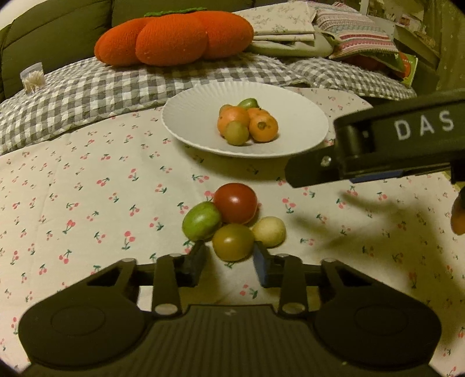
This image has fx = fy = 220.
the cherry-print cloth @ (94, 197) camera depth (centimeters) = 20.1
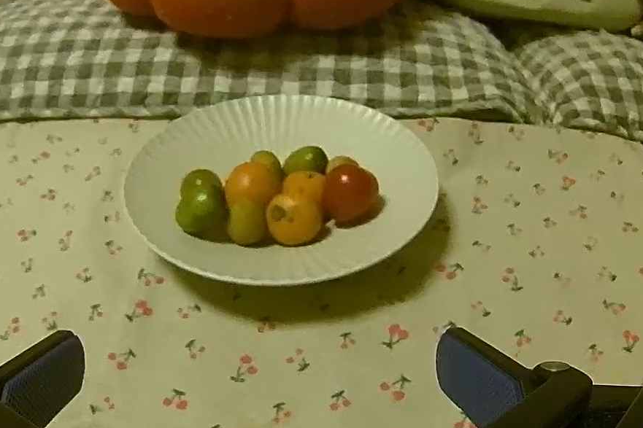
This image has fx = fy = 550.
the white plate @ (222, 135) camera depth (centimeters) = 42.3
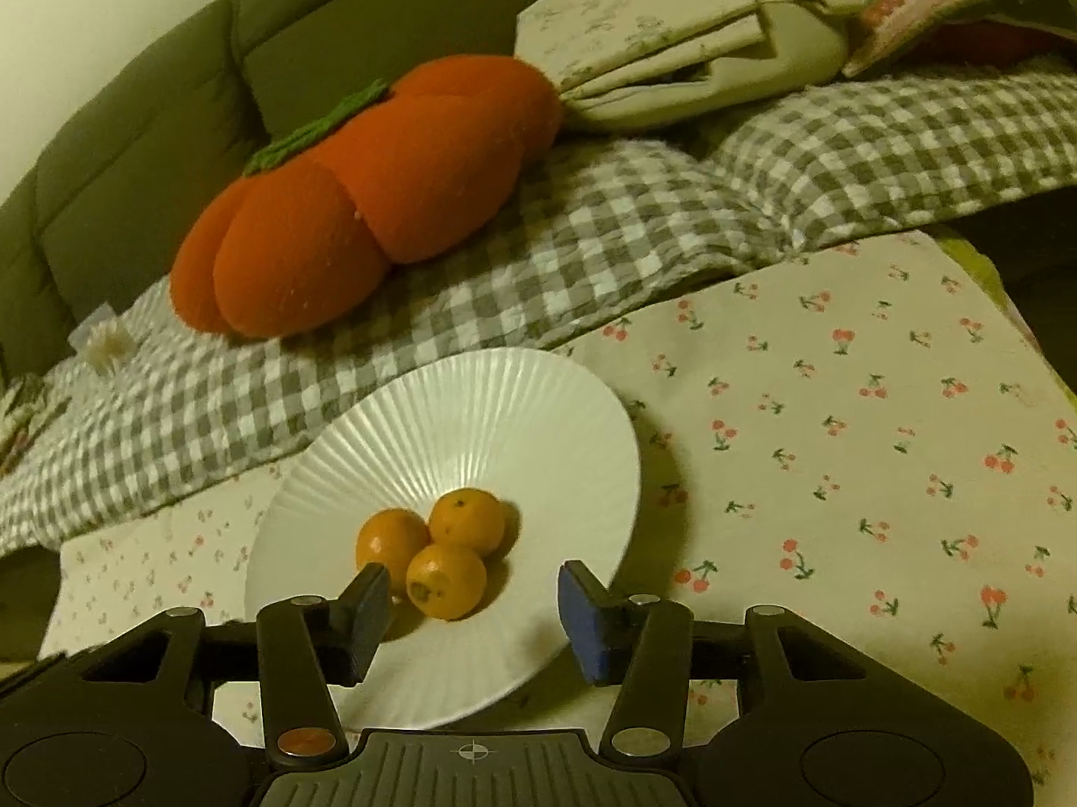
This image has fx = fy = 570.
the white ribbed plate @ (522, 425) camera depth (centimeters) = 29.0
